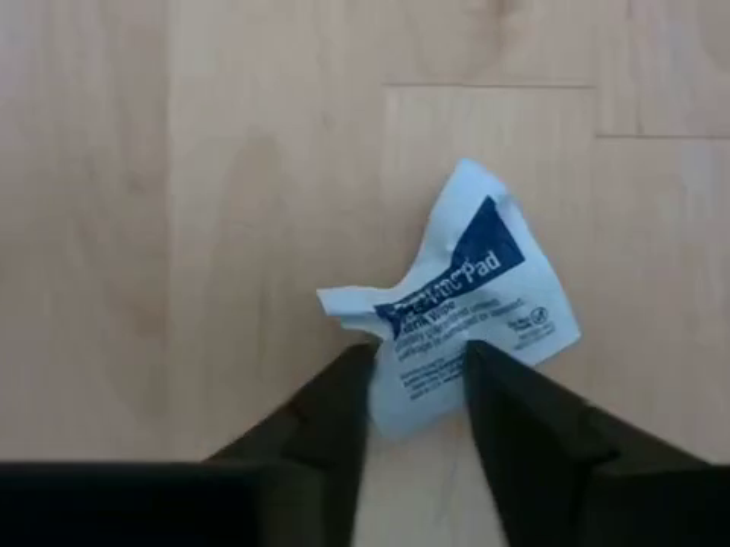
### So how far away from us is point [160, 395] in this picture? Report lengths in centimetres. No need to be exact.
The distance from the camera to point [160, 395] is 10 centimetres.

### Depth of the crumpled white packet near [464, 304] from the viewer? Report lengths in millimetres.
In this image, the depth of the crumpled white packet near [464, 304] is roughly 94 millimetres.

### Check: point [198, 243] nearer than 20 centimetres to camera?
Yes.

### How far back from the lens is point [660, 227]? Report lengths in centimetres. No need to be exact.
The depth of point [660, 227] is 10 centimetres.

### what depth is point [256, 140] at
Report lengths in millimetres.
Point [256, 140] has a depth from the camera of 98 millimetres.

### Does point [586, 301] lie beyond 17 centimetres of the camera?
No.

